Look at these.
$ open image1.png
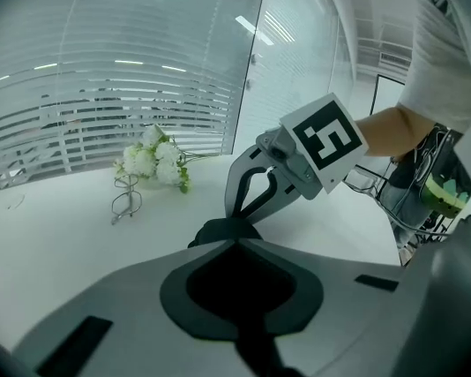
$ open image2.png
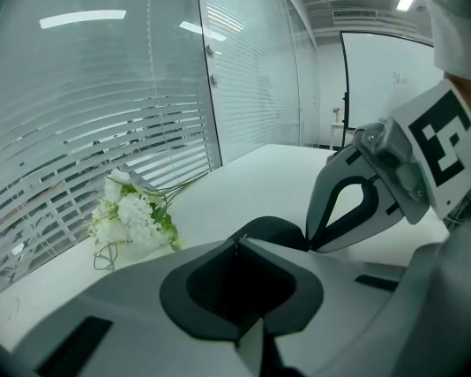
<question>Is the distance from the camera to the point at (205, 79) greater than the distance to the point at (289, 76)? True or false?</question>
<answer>False.</answer>
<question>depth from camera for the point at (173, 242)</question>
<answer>0.171 m.</answer>
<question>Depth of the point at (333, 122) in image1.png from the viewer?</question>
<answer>0.101 m.</answer>
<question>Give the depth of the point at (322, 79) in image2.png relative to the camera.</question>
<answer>2.084 m.</answer>
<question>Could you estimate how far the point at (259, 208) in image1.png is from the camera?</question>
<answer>0.175 m.</answer>
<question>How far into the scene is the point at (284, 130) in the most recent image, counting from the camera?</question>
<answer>0.867 m.</answer>
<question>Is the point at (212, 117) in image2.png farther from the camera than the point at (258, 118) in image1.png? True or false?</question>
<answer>False.</answer>
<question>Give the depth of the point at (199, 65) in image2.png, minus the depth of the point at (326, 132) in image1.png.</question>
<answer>0.179 m.</answer>
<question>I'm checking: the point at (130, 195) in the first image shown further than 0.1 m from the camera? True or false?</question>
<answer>True.</answer>
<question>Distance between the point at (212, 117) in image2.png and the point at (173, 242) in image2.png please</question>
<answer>0.365 m.</answer>
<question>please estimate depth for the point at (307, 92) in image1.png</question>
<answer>0.705 m.</answer>
